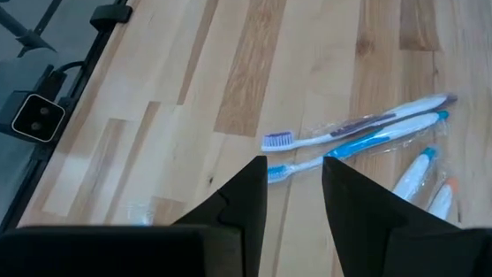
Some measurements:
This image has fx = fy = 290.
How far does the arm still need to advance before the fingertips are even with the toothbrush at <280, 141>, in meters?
0.143 m

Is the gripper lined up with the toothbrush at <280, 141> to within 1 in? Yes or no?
no

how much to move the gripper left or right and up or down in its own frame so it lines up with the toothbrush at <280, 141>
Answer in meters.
0.001 m to the right, then 0.056 m down

